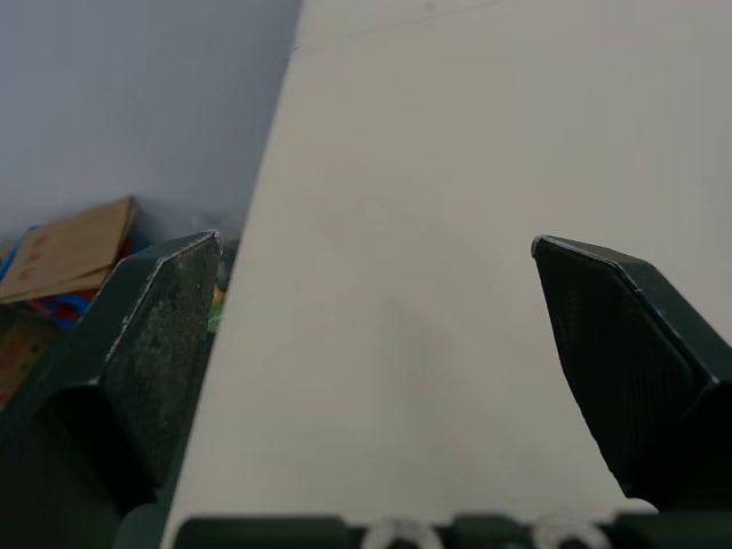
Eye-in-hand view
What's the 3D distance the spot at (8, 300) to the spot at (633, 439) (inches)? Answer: 46.7 in
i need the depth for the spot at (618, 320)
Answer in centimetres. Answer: 6.9 cm
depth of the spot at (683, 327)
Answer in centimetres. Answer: 6.0 cm
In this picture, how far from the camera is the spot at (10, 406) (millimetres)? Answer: 52 mm
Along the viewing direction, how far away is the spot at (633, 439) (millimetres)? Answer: 66 mm
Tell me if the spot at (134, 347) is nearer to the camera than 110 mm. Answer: yes
